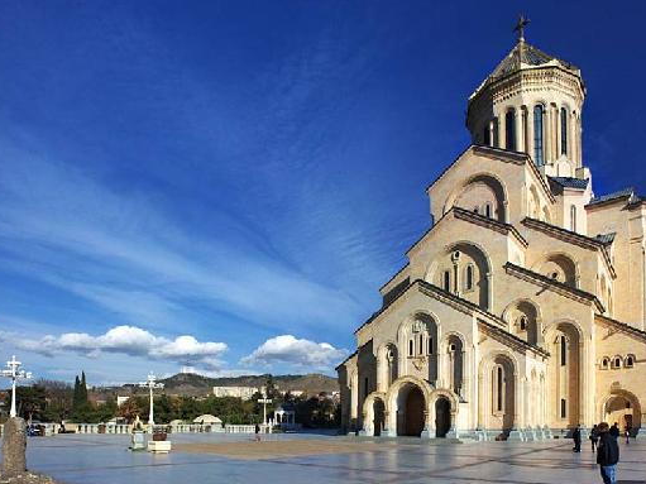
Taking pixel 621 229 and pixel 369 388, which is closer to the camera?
pixel 369 388

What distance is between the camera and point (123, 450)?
1020 inches

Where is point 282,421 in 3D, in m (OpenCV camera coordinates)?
(-4.30, 19.27, 62.27)

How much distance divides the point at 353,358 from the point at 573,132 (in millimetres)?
27925

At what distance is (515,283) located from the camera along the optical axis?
36.9 meters

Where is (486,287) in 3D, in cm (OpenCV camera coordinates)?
(1091, 304, 3823)

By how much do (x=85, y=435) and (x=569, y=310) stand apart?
110 feet

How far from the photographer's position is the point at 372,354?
3883 centimetres

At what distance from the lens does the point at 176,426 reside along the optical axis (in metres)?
47.4

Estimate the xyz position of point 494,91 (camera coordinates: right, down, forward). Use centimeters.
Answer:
(1512, -1320, 5060)

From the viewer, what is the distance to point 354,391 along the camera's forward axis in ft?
130

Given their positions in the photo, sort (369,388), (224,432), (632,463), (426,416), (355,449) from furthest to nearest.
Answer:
1. (224,432)
2. (369,388)
3. (426,416)
4. (355,449)
5. (632,463)

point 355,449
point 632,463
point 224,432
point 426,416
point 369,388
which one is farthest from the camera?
point 224,432

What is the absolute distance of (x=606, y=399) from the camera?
3515 centimetres

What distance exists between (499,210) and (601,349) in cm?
1235

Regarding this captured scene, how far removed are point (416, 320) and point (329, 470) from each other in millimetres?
19300

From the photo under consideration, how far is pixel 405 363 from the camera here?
35.3 metres

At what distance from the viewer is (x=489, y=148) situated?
143 feet

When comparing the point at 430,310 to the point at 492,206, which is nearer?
the point at 430,310

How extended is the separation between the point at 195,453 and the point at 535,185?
104 feet

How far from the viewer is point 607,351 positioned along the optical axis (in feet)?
117

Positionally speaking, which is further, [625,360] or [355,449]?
[625,360]

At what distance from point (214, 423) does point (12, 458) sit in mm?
42891
